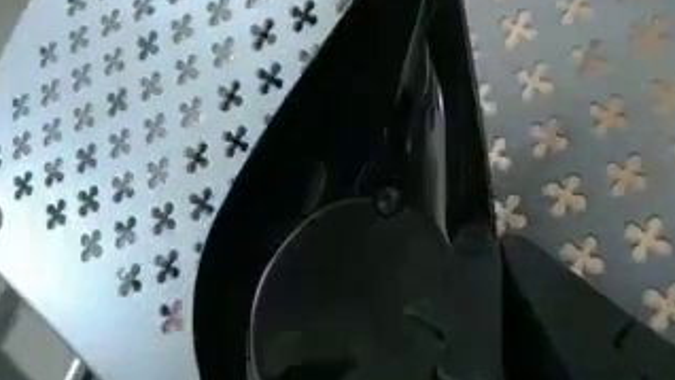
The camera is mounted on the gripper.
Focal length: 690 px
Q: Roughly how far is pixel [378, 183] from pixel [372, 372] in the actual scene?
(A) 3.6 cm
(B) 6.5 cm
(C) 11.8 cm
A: B
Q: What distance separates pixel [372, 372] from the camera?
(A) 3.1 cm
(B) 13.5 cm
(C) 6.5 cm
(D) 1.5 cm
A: C
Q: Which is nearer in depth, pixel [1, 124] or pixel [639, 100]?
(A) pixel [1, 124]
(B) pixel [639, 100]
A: B
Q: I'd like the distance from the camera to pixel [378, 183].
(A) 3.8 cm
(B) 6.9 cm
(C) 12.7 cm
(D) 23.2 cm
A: C
